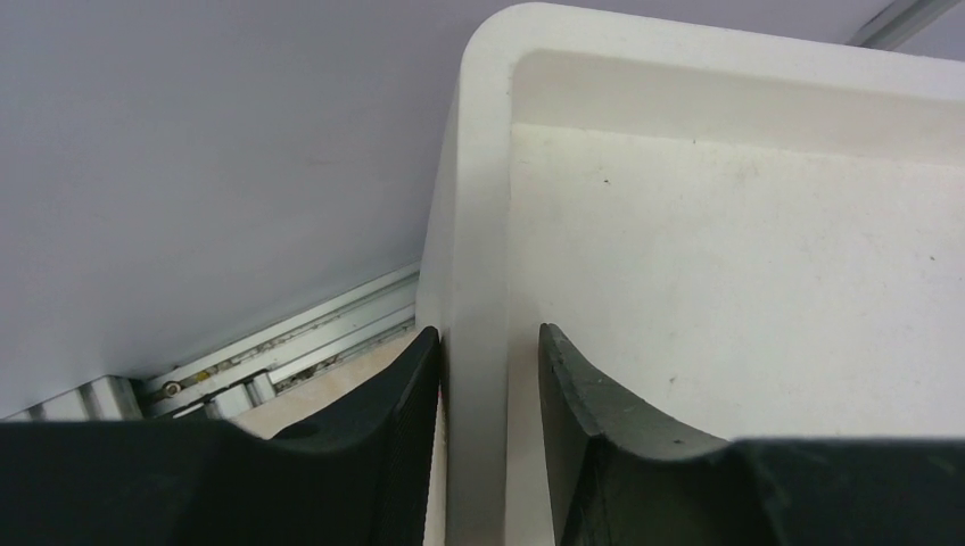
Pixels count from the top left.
Prompt: Would the white tray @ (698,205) remain out ahead of the end effector after it moves 7 cm forward? Yes or no?
Response: no

Prompt: If the gripper were to line up with the white tray, would it shift left or right?
Response: right

